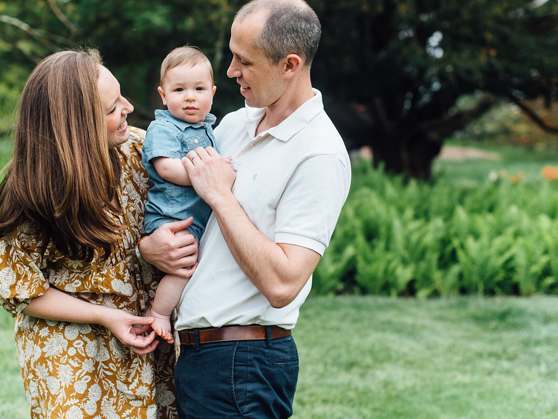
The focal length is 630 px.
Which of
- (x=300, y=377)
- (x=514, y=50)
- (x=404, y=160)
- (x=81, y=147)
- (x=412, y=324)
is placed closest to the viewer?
(x=81, y=147)

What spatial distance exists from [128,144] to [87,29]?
29.7 ft

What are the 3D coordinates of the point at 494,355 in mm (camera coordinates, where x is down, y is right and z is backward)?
(1256, 1851, -5500)

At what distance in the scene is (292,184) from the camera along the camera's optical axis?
1891mm

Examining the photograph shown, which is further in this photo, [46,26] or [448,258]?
[46,26]

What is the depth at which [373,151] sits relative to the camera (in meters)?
12.9

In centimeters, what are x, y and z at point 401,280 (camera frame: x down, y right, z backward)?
(77, 132, -689)

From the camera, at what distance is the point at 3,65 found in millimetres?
12444

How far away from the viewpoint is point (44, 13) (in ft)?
35.2

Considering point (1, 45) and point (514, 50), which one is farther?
point (1, 45)

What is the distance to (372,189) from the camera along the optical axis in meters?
9.31

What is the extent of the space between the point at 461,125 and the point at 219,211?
11.3 metres

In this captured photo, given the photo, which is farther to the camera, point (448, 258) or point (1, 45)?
point (1, 45)

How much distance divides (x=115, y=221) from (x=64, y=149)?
305 millimetres

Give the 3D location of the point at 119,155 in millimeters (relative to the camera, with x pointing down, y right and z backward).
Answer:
(-186, -547, -2136)

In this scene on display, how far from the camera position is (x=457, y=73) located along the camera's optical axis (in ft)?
31.6

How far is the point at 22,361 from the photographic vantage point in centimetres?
206

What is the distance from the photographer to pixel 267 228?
76.9 inches

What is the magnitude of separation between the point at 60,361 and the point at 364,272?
524 centimetres

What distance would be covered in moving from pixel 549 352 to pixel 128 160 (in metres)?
4.58

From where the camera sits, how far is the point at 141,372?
212 centimetres

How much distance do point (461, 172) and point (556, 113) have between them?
5204mm

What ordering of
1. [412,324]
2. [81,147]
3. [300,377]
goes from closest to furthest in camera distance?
[81,147], [300,377], [412,324]
